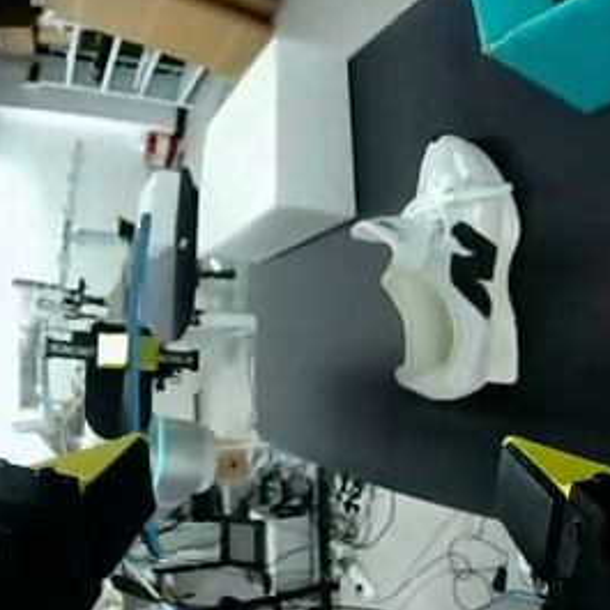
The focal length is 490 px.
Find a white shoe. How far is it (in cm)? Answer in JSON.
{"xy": [454, 238], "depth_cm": 47.7}
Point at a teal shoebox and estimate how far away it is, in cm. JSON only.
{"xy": [604, 19], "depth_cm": 27.2}
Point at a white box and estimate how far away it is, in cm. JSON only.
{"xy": [275, 155], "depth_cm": 69.3}
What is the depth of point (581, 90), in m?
0.374
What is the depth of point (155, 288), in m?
2.056
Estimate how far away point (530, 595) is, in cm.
100.6
